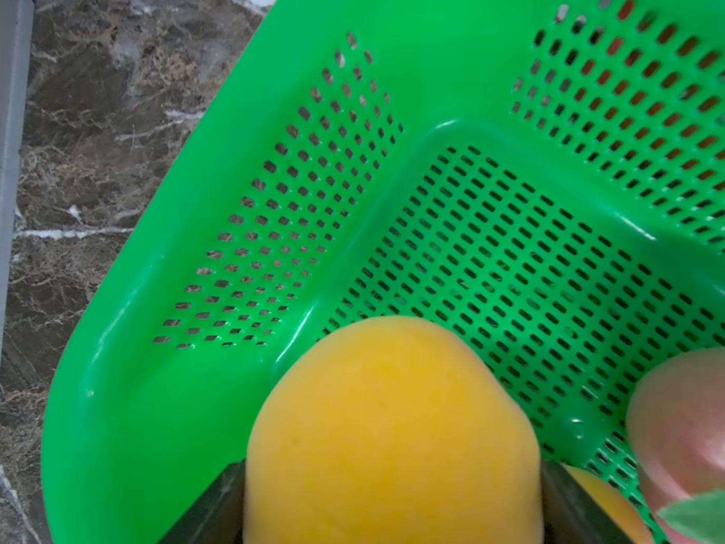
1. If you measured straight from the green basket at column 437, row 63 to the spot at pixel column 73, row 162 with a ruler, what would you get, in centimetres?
24.4
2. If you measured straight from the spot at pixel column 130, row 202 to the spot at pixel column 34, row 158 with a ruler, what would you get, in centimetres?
7.9
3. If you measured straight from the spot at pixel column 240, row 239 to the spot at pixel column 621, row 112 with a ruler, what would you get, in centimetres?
15.6
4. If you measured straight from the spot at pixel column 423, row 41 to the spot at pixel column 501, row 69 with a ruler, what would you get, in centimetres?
3.7
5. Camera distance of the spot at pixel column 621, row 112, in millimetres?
132
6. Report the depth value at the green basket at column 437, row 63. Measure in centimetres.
15.2
